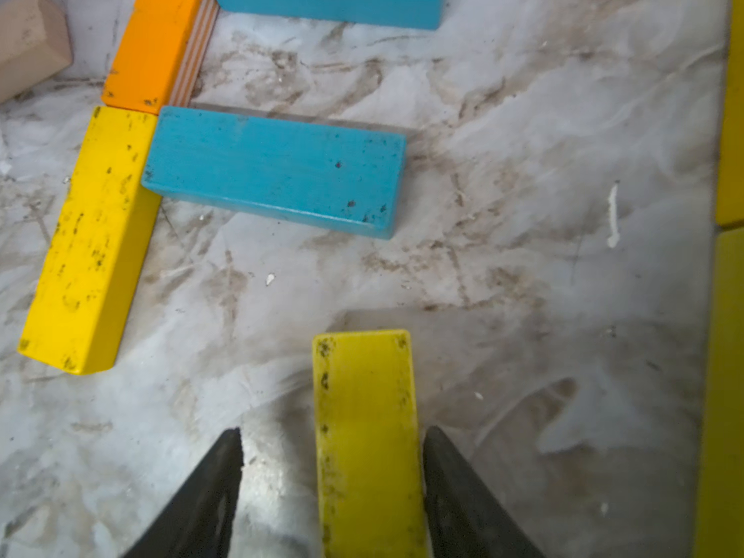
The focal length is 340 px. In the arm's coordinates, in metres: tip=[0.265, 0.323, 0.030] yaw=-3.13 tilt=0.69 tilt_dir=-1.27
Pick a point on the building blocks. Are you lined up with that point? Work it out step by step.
Building blocks: pixel (276, 167)
Spot straight below the gripper: (335, 448)
Offset right in the picture ≈ -0.019 m
Offset up in the picture ≈ 0.079 m
Picture right, in the arm's axes = (cos(yaw), sin(yaw)) = (cos(-3.13), sin(-3.13)) = (-1.000, -0.012)
Picture up, in the arm's axes = (-sin(yaw), cos(yaw)) = (0.012, -1.000)
Move = offset right · picture right + offset up · picture up = -0.019 · (-1.000, -0.012) + 0.079 · (0.012, -1.000) = (0.020, -0.079) m
Goal = tip + move = (0.265, 0.323) + (0.020, -0.079) = (0.285, 0.244) m
Distance to move = √(0.020² + (-0.079)²) = 0.081 m
Lined up (within 0.02 m)? 0.081 ≥ 0.02, so no
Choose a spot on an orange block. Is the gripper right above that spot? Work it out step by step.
Orange block: pixel (157, 37)
Spot straight below the gripper: (335, 448)
Offset right in the picture ≈ -0.068 m
Offset up in the picture ≈ 0.133 m
Picture right, in the arm's axes = (cos(yaw), sin(yaw)) = (cos(-3.13), sin(-3.13)) = (-1.000, -0.012)
Picture up, in the arm's axes = (-sin(yaw), cos(yaw)) = (0.012, -1.000)
Move = offset right · picture right + offset up · picture up = -0.068 · (-1.000, -0.012) + 0.133 · (0.012, -1.000) = (0.070, -0.132) m
Goal = tip + move = (0.265, 0.323) + (0.070, -0.132) = (0.335, 0.191) m
Distance to move = √(0.070² + (-0.132)²) = 0.149 m
Lined up (within 0.02 m)? 0.149 ≥ 0.02, so no
